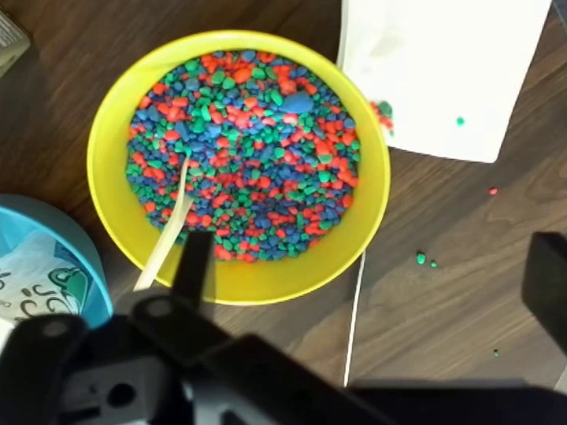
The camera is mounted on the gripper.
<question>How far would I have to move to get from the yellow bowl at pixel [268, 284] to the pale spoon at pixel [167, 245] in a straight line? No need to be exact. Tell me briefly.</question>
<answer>The distance is about 0.07 metres.</answer>
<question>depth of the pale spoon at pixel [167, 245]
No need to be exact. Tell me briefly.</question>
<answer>About 0.35 metres.</answer>
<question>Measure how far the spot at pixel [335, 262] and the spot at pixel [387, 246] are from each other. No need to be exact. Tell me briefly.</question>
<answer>My estimate is 0.08 metres.</answer>
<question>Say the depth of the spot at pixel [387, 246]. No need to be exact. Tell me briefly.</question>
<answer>Approximately 0.43 metres.</answer>
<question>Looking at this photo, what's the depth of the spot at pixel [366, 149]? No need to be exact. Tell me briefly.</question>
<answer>Somewhere near 0.34 metres.</answer>
